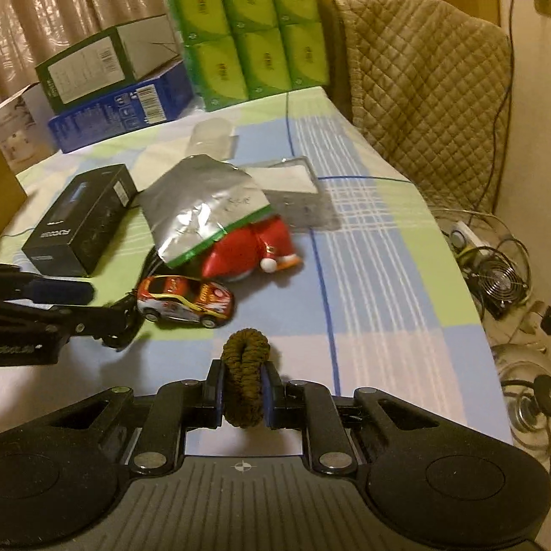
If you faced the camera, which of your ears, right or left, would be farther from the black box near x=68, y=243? Left.
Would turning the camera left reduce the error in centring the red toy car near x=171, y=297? Yes.
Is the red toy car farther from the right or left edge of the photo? Right.
